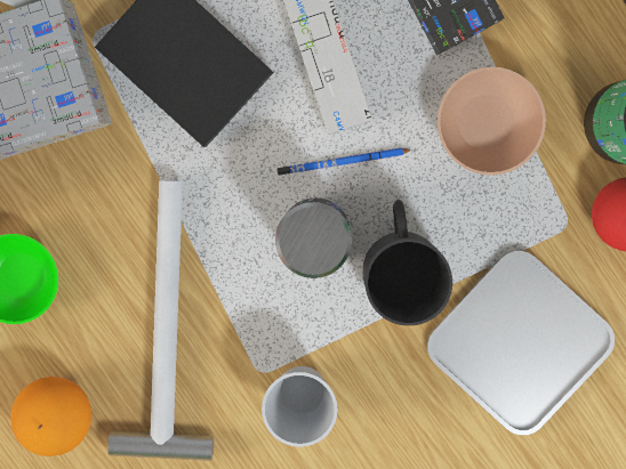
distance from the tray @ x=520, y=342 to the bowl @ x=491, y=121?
23.7 cm

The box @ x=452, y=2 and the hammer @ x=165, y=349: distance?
46.8 cm

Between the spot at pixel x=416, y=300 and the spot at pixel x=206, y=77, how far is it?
32.3 cm

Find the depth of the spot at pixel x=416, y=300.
112.7 cm

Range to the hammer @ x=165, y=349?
111.5 cm

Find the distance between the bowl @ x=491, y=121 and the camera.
111.0 cm

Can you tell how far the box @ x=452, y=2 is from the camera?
107.8 cm

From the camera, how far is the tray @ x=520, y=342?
112.9 cm

